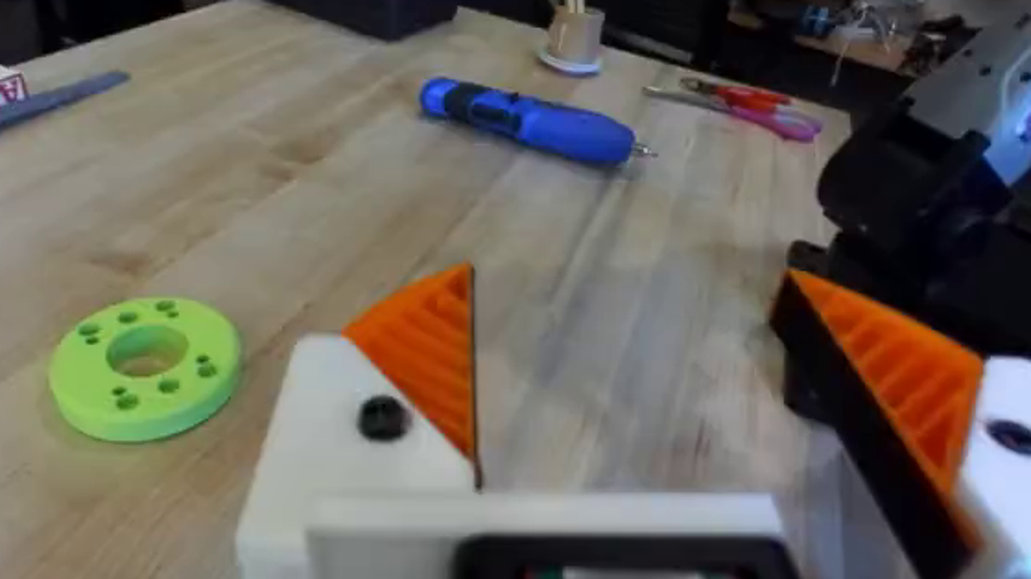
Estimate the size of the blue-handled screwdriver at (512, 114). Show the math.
Actual size: about 21.4 cm
Endpoints: (421, 87), (638, 152)
Size in pixels = sqrt((638 - 421)^2 + (152 - 87)^2) = 227 px
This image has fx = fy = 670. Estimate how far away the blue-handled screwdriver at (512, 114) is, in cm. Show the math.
Distance from the camera = focal length * actual size / size in pixels = 670 * 21.4 / 227 = 63.2 cm
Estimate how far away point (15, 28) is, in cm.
250.0
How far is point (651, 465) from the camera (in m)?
0.356
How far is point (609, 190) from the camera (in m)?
0.594
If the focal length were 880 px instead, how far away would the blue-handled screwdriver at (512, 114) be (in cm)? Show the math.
Distance from the camera = focal length * actual size / size in pixels = 880 * 21.4 / 227 = 83.0 cm
